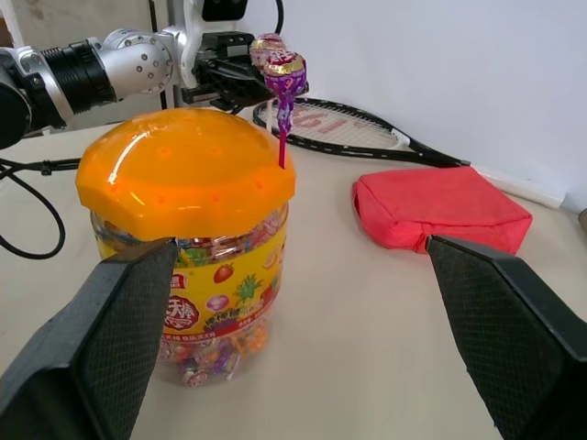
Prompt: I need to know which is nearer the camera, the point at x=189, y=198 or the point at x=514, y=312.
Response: The point at x=514, y=312

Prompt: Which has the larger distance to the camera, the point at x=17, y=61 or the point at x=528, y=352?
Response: The point at x=17, y=61

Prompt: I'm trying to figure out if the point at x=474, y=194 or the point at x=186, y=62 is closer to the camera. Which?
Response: The point at x=186, y=62

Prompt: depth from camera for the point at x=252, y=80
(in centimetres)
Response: 27.0 centimeters

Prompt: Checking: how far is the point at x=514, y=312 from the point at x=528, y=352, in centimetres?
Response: 0.7 centimeters

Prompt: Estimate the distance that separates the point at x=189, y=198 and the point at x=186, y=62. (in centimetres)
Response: 17.6 centimeters

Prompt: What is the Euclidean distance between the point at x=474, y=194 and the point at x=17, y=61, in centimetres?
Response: 56.3 centimeters

